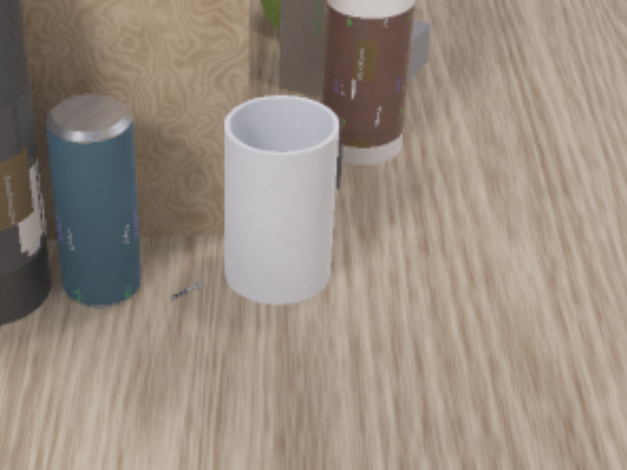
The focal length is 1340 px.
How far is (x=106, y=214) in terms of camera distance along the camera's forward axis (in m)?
0.827

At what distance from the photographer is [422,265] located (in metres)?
0.922

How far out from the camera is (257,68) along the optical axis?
3.736 feet

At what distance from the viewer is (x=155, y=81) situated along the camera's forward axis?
0.869 meters

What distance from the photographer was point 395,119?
1011 millimetres

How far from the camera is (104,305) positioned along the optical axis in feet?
2.843

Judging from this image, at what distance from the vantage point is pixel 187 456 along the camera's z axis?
76.4 cm

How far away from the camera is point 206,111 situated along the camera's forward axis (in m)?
0.885

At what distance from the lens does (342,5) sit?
95.5 centimetres
